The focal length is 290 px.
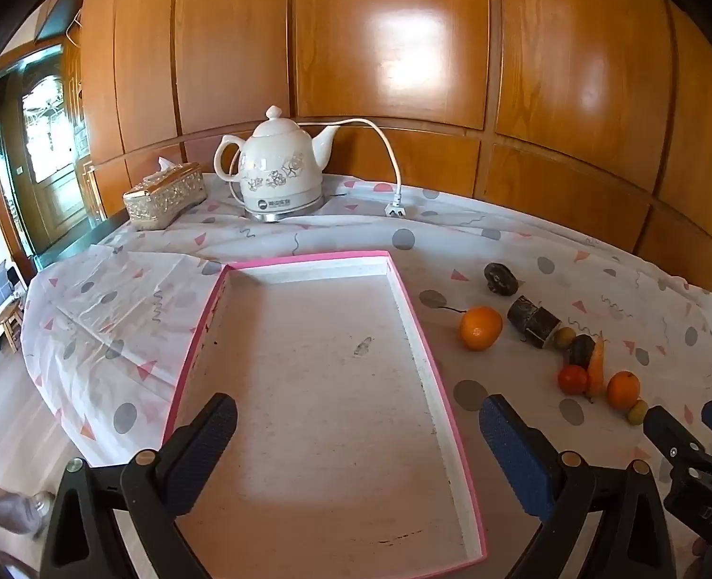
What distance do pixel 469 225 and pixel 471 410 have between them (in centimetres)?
32.9

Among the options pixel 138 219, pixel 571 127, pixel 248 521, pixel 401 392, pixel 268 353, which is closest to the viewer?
pixel 248 521

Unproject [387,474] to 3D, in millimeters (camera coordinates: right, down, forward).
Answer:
(20, 115, 155)

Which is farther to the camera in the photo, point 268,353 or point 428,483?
point 268,353

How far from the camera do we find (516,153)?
16.33 inches

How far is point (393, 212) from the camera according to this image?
43.8 centimetres

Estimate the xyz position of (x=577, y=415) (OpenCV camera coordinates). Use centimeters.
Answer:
(19.2, 10.5, 18.0)

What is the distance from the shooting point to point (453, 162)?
46.9cm

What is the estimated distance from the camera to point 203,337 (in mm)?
227

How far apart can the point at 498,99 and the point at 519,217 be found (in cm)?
21.4

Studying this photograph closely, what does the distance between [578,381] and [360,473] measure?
19.9 cm

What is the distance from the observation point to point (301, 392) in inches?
8.10

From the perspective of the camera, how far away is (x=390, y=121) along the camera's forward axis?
0.467 metres

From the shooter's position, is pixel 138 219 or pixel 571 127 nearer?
pixel 571 127

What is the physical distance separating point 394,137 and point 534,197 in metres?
0.279

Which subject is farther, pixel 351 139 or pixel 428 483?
pixel 351 139

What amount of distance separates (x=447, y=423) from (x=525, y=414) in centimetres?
8.4

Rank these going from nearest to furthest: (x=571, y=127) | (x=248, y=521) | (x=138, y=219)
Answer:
(x=248, y=521) → (x=571, y=127) → (x=138, y=219)

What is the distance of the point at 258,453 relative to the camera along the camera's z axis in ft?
0.540

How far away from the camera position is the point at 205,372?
216mm

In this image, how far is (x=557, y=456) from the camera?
0.058m

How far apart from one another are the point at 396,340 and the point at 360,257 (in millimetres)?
106

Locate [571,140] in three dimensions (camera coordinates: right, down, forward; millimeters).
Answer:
(370, -267, 353)
